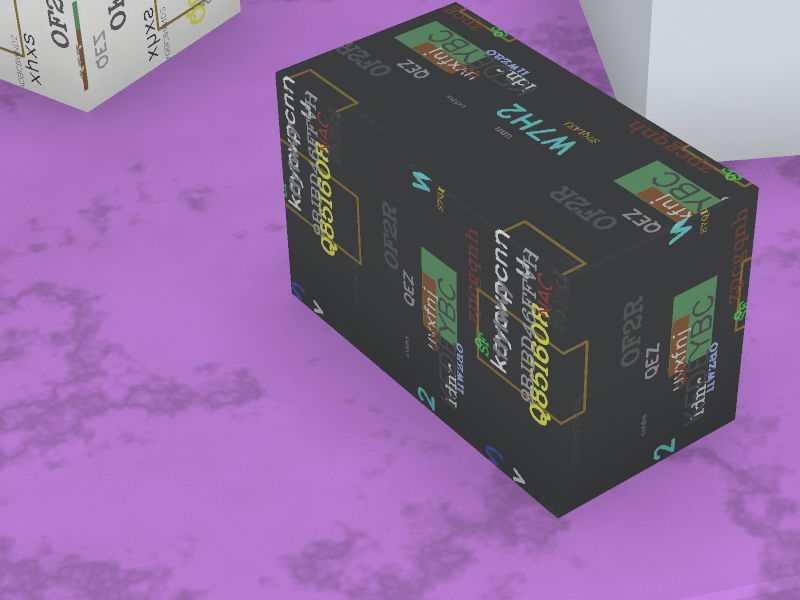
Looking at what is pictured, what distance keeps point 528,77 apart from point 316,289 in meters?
0.09

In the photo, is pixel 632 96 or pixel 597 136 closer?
pixel 597 136

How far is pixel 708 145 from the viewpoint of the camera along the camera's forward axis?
63.8cm

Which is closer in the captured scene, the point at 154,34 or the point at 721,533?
the point at 721,533

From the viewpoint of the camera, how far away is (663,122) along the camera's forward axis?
0.63 meters

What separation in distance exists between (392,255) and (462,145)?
0.126 ft

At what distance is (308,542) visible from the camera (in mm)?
505

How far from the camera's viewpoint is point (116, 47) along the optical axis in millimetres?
676

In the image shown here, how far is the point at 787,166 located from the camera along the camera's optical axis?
0.64 metres

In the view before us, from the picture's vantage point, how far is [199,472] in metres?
0.53

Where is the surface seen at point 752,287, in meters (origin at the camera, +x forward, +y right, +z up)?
(0.587, 0.106, 0.004)

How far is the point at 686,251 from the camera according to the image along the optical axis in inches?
19.11

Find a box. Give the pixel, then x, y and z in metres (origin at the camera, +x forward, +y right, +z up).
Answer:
(517,250), at (0.474, 0.029, 0.012)

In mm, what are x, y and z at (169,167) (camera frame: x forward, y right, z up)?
(648, -77, 44)

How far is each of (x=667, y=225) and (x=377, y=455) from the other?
10.8cm

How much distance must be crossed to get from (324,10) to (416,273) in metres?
0.24

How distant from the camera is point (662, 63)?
0.62 metres

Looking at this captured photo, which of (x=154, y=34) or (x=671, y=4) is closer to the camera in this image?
(x=671, y=4)
